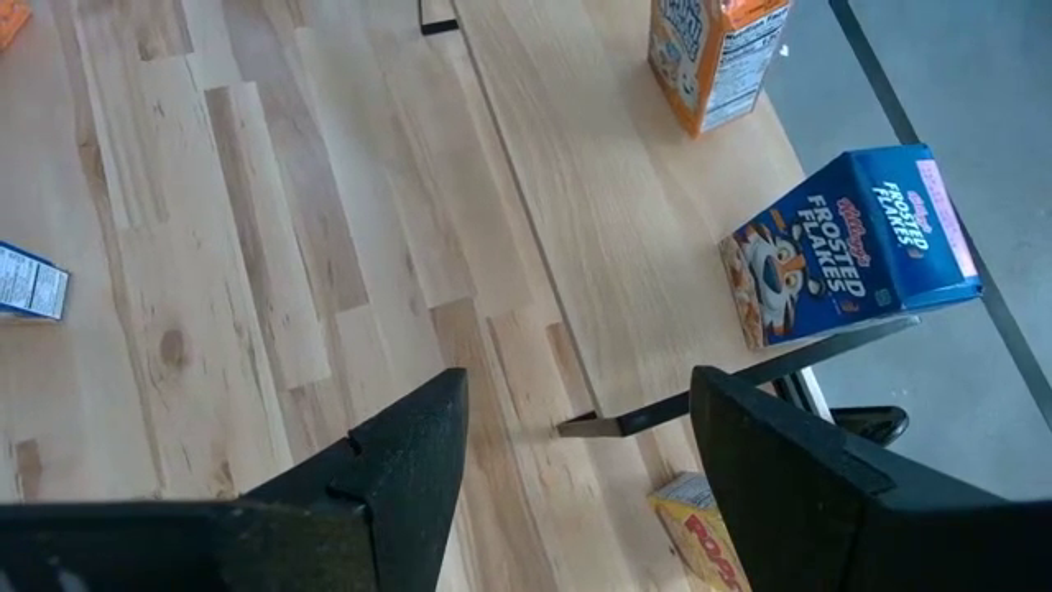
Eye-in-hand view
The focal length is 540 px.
The longest measurement of the small blue cardboard cereal box at pixel x=852, y=255 is around 4.9 inches.
The camera's distance to the small blue cardboard cereal box at pixel x=852, y=255 comes out to 9.4 inches.
The span of the small blue cardboard cereal box at pixel x=852, y=255 from edge to edge is 2.9 inches.
The orange-red cardboard cereal box at pixel x=714, y=35 sits 10.9 inches from the camera.
distance from the orange-red cardboard cereal box at pixel x=714, y=35 to the small blue cardboard cereal box at pixel x=852, y=255 is roughly 5.2 inches
The distance from the camera to the orange cereal box at pixel x=684, y=502 is 15.0 inches.
